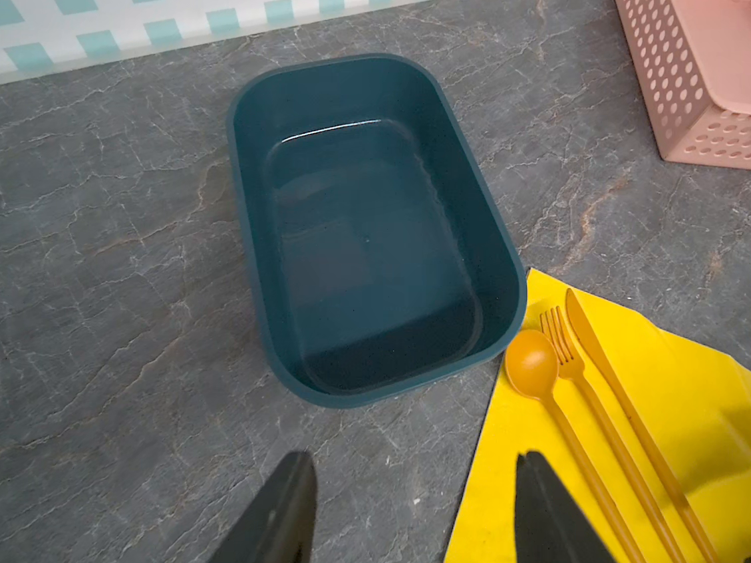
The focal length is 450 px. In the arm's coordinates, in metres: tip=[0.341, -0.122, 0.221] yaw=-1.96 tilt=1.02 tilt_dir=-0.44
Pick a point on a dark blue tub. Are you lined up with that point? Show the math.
Dark blue tub: pixel (380, 252)
Spot straight below the gripper: (379, 507)
Gap right in the image ≈ -0.005 m
Gap up in the image ≈ 0.161 m
Image right, in the arm's axes = (cos(yaw), sin(yaw)) = (cos(-1.96), sin(-1.96)) = (-0.379, -0.925)
Image up, in the arm's axes = (-sin(yaw), cos(yaw)) = (0.925, -0.379)
Move = gap right × image right + gap up × image up = -0.005 × (-0.379, -0.925) + 0.161 × (0.925, -0.379) = (0.151, -0.056) m
Goal = tip + move = (0.341, -0.122) + (0.151, -0.056) = (0.492, -0.178) m
Distance to move = √(0.151² + (-0.056)²) = 0.161 m
Lined up (within 0.02 m)? 0.161 ≥ 0.02, so no
